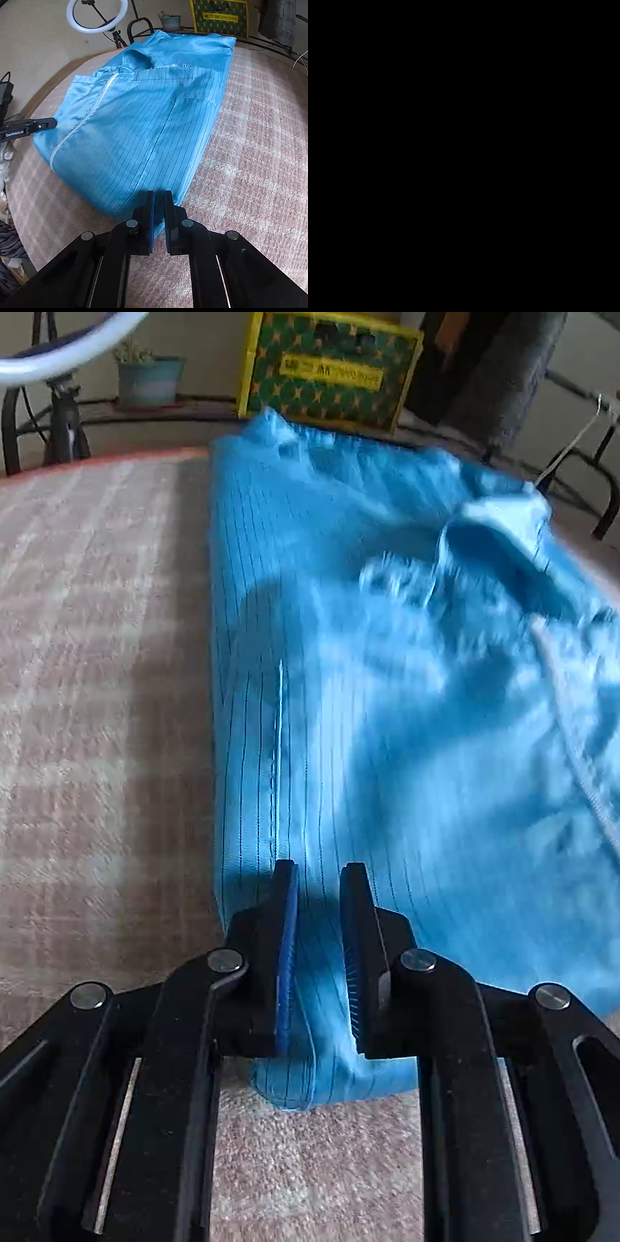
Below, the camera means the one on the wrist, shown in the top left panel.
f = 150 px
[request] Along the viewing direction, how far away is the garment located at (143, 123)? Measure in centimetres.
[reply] 16.0cm
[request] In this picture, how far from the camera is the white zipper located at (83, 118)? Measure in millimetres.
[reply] 198mm
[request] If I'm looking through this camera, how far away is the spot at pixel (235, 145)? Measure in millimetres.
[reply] 150mm
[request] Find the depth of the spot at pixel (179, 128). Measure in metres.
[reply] 0.145m
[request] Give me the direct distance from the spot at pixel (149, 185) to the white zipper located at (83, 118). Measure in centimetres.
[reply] 15.1cm
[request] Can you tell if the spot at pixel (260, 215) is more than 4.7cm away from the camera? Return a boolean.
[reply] True
